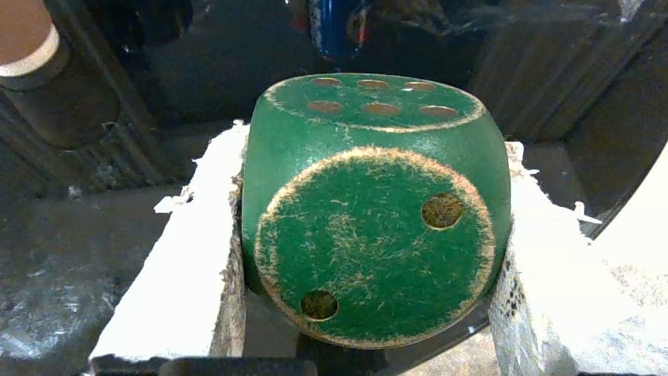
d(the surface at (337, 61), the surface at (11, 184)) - 23.7 centimetres.
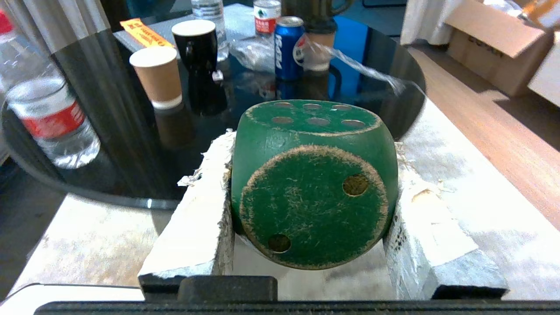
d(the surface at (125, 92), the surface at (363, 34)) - 65.8 centimetres.
